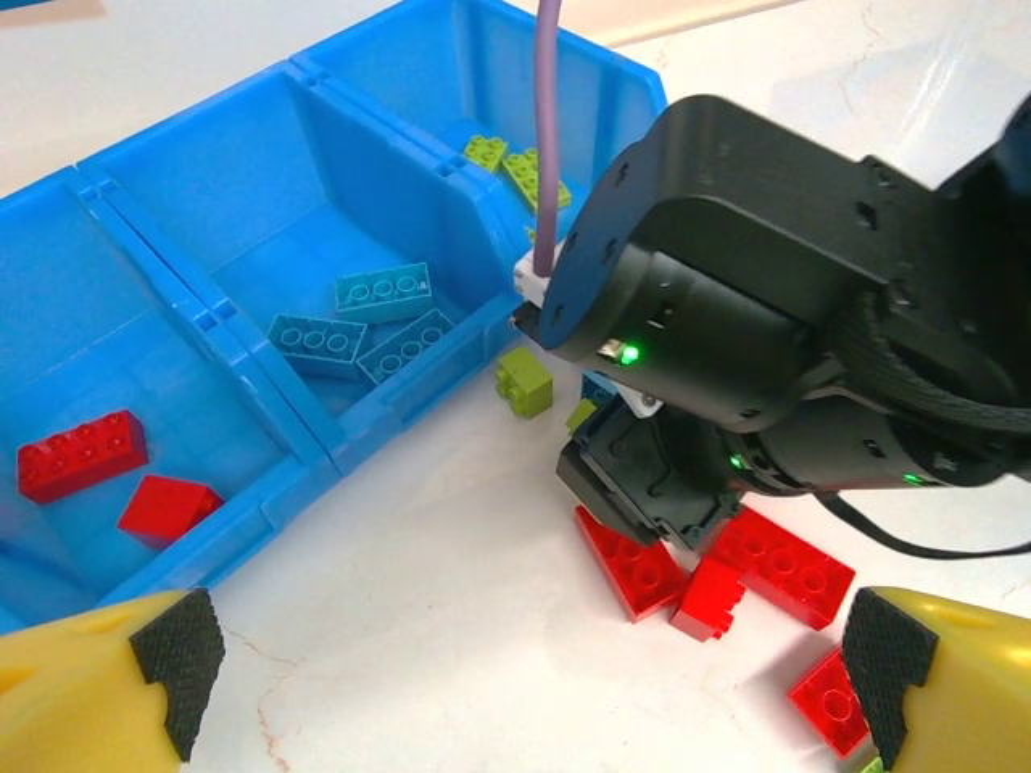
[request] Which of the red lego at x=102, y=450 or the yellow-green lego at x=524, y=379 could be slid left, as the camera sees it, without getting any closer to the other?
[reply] the red lego
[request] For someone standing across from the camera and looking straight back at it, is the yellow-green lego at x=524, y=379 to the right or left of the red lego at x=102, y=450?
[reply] left
